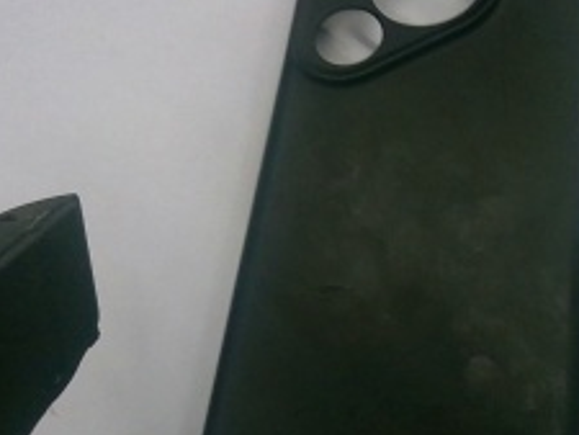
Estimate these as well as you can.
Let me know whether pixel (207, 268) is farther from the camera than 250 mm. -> No.
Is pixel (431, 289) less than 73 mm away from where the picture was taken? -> No.
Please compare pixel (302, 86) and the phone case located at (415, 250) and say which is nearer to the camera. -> The phone case located at (415, 250).
